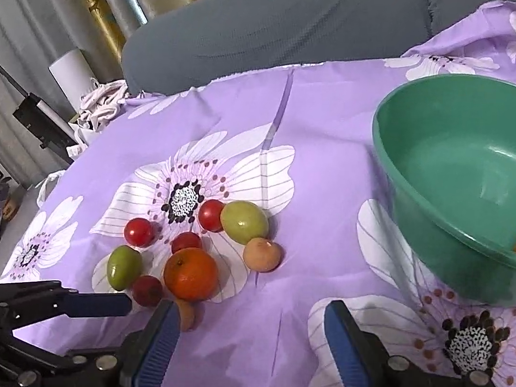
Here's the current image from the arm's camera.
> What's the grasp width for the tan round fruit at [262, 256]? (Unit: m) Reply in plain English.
A gripper closing on the tan round fruit at [262, 256] needs an opening of about 0.03m.
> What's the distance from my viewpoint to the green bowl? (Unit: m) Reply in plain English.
Relative to the camera, the green bowl sits at a depth of 0.21m.
